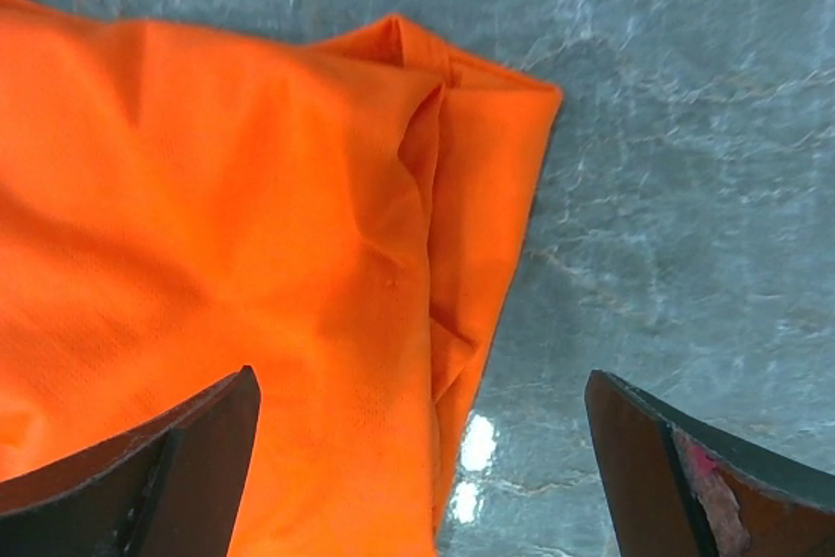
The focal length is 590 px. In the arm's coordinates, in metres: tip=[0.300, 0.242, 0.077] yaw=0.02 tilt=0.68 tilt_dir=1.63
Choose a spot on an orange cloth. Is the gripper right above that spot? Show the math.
Orange cloth: pixel (184, 203)
Spot straight below the gripper: (425, 354)
Error right in the image ≈ -0.070 m
Error up in the image ≈ 0.045 m
Image right, in the arm's axes = (cos(yaw), sin(yaw)) = (cos(0.02), sin(0.02)) = (1.000, 0.020)
Image up, in the arm's axes = (-sin(yaw), cos(yaw)) = (-0.020, 1.000)
Move = error right × image right + error up × image up = -0.070 × (1.000, 0.020) + 0.045 × (-0.020, 1.000) = (-0.071, 0.044) m
Target = tip + move = (0.300, 0.242) + (-0.071, 0.044) = (0.229, 0.286) m
Distance to move = √((-0.071)² + 0.044²) = 0.084 m
Lined up (within 0.02 m)? 0.084 ≥ 0.02, so no
